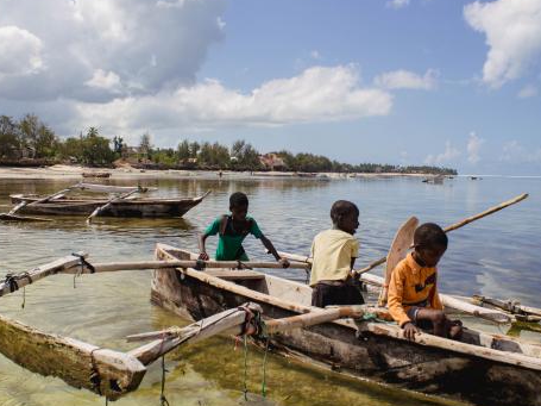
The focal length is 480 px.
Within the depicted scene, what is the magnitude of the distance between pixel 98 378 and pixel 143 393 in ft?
5.27

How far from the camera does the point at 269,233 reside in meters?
17.2

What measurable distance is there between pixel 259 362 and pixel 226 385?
2.35 feet

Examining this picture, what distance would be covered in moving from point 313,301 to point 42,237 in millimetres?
10978

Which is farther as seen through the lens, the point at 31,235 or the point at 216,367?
the point at 31,235

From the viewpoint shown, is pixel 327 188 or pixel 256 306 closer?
pixel 256 306

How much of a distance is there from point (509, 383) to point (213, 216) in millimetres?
18973

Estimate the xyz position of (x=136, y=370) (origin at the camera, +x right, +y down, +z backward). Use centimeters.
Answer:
(-85, 106, -305)

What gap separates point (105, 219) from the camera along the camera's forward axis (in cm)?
1817

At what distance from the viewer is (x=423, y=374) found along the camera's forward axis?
451cm

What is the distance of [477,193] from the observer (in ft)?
220

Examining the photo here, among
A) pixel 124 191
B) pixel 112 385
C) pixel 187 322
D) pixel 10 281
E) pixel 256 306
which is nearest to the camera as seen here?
pixel 112 385

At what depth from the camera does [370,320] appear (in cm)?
480

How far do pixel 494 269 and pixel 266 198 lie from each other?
85.1 feet

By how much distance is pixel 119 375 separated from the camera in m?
3.13

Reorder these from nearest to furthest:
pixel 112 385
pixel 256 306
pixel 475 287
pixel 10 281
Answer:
pixel 112 385, pixel 256 306, pixel 10 281, pixel 475 287

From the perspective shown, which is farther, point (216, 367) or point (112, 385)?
point (216, 367)

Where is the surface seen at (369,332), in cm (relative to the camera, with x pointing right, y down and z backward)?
(97, 127, -472)

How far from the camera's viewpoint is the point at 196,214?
22365 millimetres

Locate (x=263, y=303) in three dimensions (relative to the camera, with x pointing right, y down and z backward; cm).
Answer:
(-8, 114, -548)

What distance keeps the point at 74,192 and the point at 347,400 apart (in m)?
34.1

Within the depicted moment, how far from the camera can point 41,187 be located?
127 ft

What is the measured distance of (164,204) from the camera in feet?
60.2
